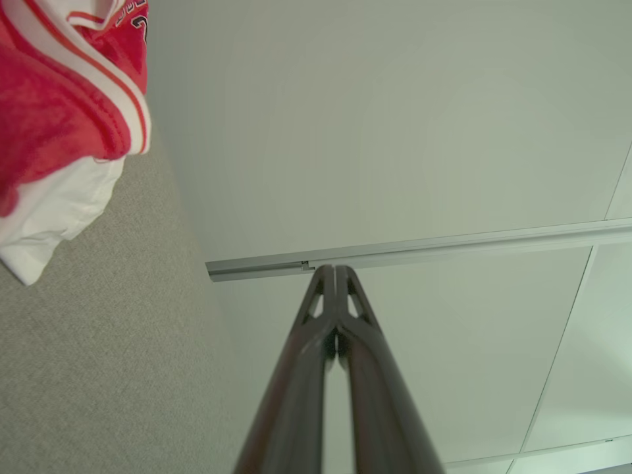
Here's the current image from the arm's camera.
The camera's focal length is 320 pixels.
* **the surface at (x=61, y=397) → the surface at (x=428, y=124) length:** 66.2cm
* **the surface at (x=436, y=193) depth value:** 70.2cm
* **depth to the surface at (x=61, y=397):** 18.0cm
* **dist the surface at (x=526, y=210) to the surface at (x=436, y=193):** 23.3cm
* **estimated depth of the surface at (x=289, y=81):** 59.9cm
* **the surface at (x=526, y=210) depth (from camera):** 72.3cm
